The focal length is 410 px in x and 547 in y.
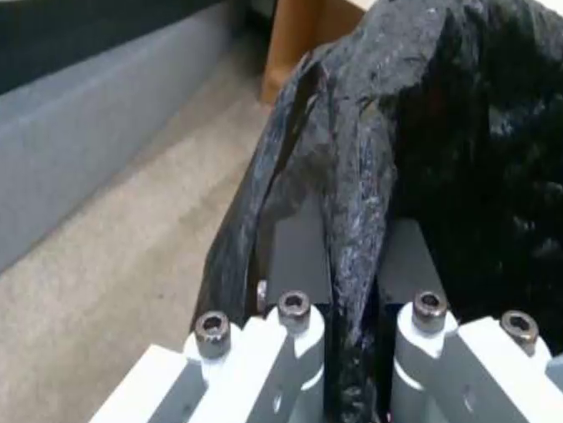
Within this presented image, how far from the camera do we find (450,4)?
150mm

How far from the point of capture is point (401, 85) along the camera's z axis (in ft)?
0.43

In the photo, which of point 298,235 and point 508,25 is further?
point 508,25

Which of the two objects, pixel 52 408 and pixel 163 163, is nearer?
pixel 52 408

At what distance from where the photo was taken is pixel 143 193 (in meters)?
0.78

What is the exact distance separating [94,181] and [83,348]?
24.4cm

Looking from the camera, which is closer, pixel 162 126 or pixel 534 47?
pixel 534 47

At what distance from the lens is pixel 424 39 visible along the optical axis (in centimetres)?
14.1

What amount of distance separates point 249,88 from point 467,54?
99.8cm

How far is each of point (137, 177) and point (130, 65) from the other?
16.6 cm

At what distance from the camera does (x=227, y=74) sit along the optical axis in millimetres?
1130

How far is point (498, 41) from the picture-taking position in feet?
0.52

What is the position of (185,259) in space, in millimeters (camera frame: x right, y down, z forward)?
(-165, 61, 712)

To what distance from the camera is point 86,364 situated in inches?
22.12

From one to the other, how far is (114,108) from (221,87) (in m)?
0.41

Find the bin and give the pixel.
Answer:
(500,151)

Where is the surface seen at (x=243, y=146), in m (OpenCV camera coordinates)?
(-0.087, -0.113, 0.950)

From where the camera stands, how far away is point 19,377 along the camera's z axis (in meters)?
0.53
